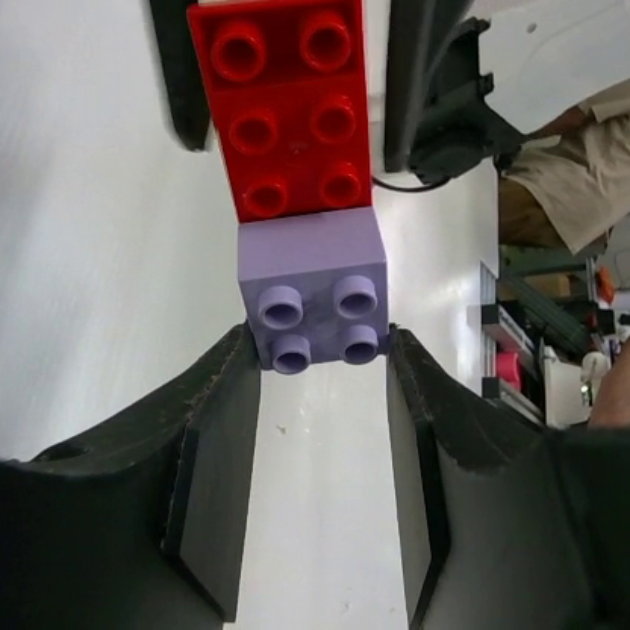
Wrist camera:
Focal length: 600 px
Prompt: Determine the distance from the red brick located at column 291, row 100 to the purple brick located at column 314, row 285.
Response: Somewhere around 3.8 cm.

Prompt: Width across the purple brick located at column 314, row 285, please.
Response: Somewhere near 3.0 cm.

Prompt: Looking at this photo, what's the depth of the red brick located at column 291, row 100?
Response: It's about 11.8 cm away.

